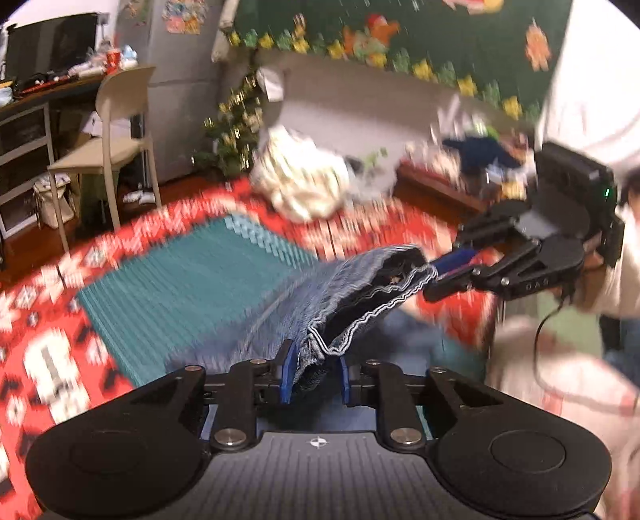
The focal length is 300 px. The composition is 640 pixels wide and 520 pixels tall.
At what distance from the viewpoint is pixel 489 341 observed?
1.184ft

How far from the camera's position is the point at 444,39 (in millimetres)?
808

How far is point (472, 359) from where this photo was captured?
32.8cm

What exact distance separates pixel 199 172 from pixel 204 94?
50.4 cm

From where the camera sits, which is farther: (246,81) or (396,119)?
(246,81)

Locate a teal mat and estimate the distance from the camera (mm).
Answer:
[191,288], 342 mm

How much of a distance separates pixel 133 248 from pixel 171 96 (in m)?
1.38

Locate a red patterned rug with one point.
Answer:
(47,321)

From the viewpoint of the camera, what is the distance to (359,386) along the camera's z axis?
0.09 m

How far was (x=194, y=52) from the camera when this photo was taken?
1.23 m

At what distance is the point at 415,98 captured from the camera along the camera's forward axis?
1076mm

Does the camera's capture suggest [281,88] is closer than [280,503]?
No

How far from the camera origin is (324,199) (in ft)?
1.65

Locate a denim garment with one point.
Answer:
(352, 296)

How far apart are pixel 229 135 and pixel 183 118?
314 millimetres

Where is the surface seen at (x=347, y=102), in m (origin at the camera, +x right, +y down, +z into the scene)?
(0.131, -0.748, 1.269)

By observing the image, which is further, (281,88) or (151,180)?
(281,88)

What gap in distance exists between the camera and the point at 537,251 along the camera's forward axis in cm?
19.2

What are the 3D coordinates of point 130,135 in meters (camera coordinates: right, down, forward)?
(-0.997, -0.678, 1.254)

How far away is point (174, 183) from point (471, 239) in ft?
5.90
